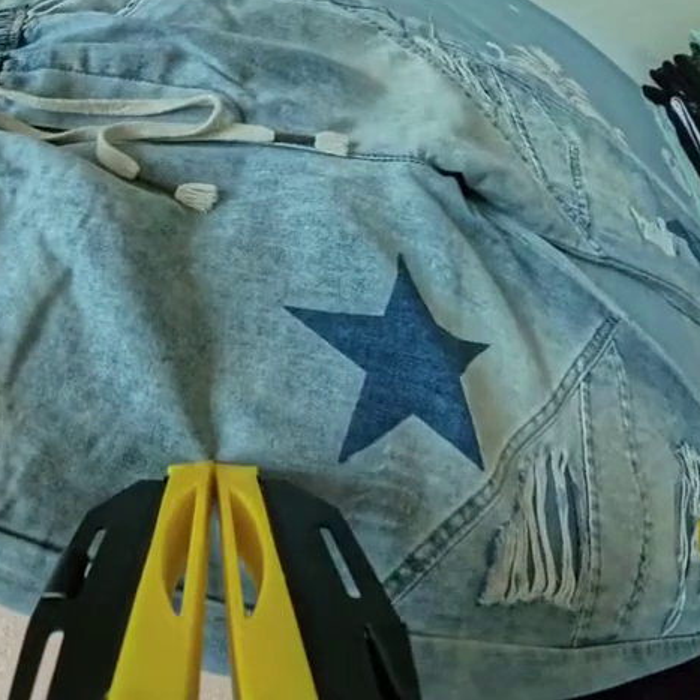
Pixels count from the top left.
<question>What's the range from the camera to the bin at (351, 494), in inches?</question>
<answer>I can't find the bin in this picture.</answer>
